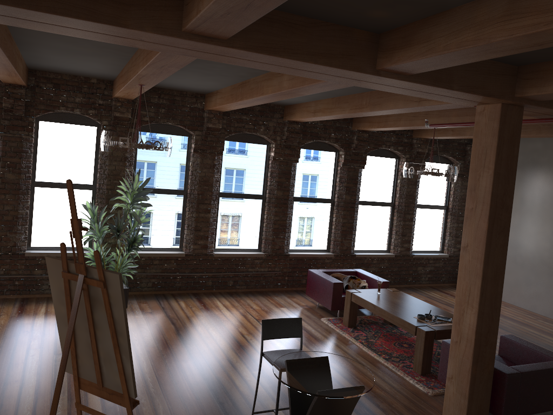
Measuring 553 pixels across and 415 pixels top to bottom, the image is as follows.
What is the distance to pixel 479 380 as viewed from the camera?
14.7 feet

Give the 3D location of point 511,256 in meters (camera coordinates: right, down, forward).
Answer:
(4.68, 1.41, 9.52)

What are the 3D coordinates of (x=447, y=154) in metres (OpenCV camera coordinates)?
(3.65, -0.66, 10.23)

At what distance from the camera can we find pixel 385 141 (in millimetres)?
9568

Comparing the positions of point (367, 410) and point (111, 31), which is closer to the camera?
point (111, 31)

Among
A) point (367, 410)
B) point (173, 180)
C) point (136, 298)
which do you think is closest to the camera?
point (367, 410)

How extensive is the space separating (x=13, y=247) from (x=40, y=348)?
2.22 m

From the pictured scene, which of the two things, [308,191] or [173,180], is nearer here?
[173,180]

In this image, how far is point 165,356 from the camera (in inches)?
219

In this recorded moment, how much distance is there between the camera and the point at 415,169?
718 cm

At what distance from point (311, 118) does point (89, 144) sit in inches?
140

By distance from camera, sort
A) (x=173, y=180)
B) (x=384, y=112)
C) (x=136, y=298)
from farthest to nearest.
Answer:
1. (x=173, y=180)
2. (x=136, y=298)
3. (x=384, y=112)

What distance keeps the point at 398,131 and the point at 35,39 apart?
6876 mm

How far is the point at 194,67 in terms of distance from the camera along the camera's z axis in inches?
221

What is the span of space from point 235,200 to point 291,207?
108cm

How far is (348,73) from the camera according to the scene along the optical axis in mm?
3622

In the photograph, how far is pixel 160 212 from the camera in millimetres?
8080

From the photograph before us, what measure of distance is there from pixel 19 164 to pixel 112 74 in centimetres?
192

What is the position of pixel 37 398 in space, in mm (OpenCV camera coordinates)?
(-2204, 1965, 4412)

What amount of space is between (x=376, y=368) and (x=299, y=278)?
3403 millimetres

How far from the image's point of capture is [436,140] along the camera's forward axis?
10076 mm

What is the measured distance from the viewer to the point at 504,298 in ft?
31.6

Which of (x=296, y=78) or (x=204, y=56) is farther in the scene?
(x=296, y=78)
